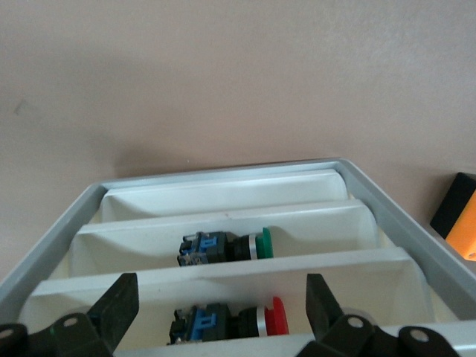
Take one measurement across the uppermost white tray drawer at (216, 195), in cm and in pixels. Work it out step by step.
True size ~ 25.3 cm
Edges: (101, 206), (345, 183)
Size in pixels = sqrt((345 - 101)**2 + (206 - 183)**2) = 245 px
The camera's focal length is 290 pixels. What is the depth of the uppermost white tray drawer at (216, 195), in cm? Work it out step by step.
Distance = focal length * true size / size in pixels = 290 * 25.3 / 245 = 29.9 cm
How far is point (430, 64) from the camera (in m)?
0.28
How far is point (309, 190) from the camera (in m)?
0.31
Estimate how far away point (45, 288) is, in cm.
18.7
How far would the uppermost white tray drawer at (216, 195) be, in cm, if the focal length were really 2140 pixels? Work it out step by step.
Distance = focal length * true size / size in pixels = 2140 * 25.3 / 245 = 221.0 cm
